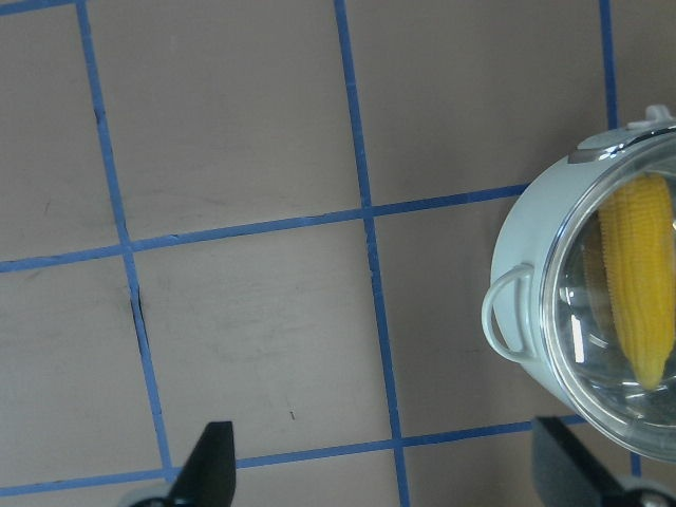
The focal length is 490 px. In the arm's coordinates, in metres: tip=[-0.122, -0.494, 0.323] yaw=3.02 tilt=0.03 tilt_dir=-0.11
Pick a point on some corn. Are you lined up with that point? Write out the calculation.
Corn: at (637, 232)
Spot straight below the gripper: (362, 278)
Offset right in the image ≈ 0.212 m
Offset up in the image ≈ 0.049 m
Image right, in the arm's axes = (cos(yaw), sin(yaw)) = (cos(3.02), sin(3.02)) = (-0.993, 0.121)
Image up, in the arm's axes = (-sin(yaw), cos(yaw)) = (-0.121, -0.993)
Move = offset right × image right + offset up × image up = 0.212 × (-0.993, 0.121) + 0.049 × (-0.121, -0.993) = (-0.216, -0.023) m
New position = tip + move = (-0.122, -0.494) + (-0.216, -0.023) = (-0.338, -0.517) m
Length of the move = √((-0.216)² + (-0.023)²) = 0.217 m
Lined up (within 0.02 m)? 0.217 ≥ 0.02, so no
